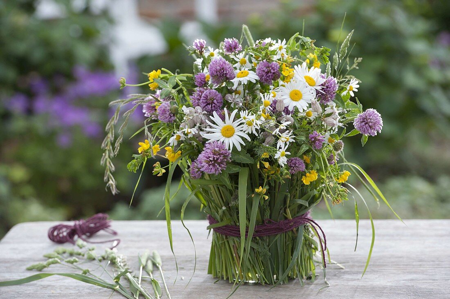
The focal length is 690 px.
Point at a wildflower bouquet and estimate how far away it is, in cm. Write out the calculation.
Location: (255, 148)
Endpoints: (203, 41), (302, 277)
Apparent size = √((302 − 203)² + (277 − 41)²) = 256 px
Actual size ≈ 27.2 cm
Distance from the camera = focal length × actual size ÷ apparent size = 690 × 27.2 ÷ 256 = 73.3 cm
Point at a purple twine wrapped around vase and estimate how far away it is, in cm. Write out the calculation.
Location: (275, 228)
Endpoints: (209, 223), (324, 233)
Apparent size = √((324 − 209)² + (233 − 223)²) = 115 px
Actual size ≈ 12.8 cm
Distance from the camera = focal length × actual size ÷ apparent size = 690 × 12.8 ÷ 115 = 76.8 cm
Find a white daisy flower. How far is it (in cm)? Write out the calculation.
Location: (226, 130)
Endpoints: (206, 121), (249, 141)
Apparent size = √((249 − 206)² + (141 − 121)²) = 47 px
Actual size ≈ 4.8 cm
Distance from the camera = focal length × actual size ÷ apparent size = 690 × 4.8 ÷ 47 = 70.5 cm
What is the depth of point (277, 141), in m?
0.713
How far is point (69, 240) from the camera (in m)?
0.960
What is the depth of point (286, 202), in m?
0.767
